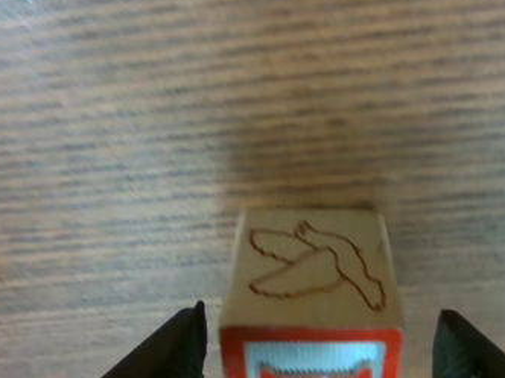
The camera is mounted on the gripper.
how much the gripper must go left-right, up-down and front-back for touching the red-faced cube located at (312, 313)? left by 0.1 centimeters / up by 1.5 centimeters / back by 1.2 centimeters
